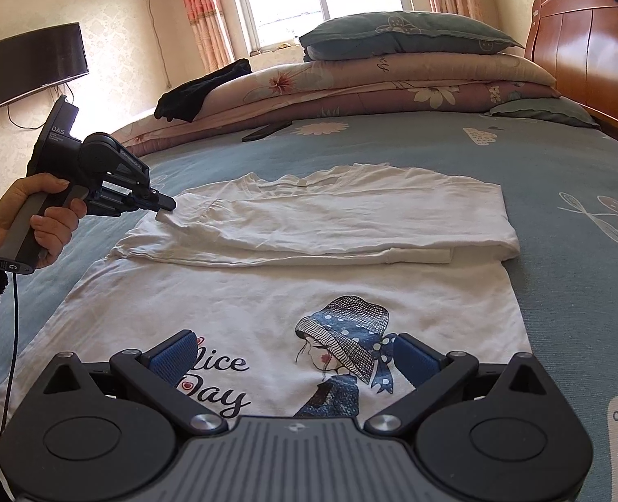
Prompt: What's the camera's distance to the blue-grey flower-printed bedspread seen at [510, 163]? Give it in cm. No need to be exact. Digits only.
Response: 39

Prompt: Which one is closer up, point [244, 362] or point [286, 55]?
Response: point [244, 362]

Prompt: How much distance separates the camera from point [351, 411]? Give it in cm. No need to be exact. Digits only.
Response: 15

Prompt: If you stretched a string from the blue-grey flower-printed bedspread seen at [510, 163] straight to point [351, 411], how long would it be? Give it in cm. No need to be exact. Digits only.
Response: 44

